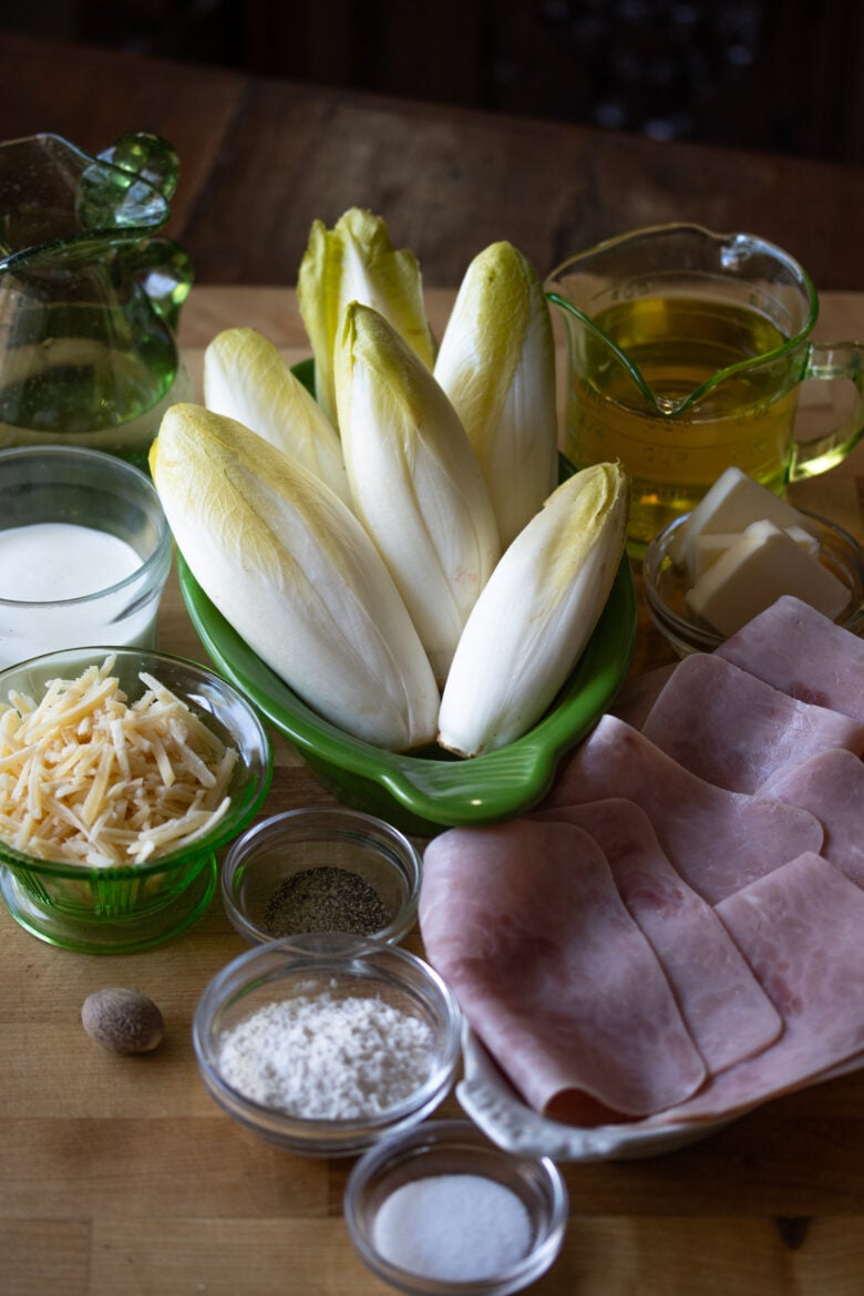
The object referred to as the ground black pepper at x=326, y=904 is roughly forty-four millimetres long.
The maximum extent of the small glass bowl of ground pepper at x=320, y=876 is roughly seventy-four millimetres.
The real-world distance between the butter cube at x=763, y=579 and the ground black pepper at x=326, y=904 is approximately two hundred thirty-one millimetres.
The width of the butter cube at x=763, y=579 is thirty-five millimetres.
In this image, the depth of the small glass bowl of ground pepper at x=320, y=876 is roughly eight hundred seventy-three millimetres.
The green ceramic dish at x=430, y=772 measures one hundred twenty-six millimetres across.
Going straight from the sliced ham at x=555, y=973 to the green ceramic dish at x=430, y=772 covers eighty-seven millimetres.
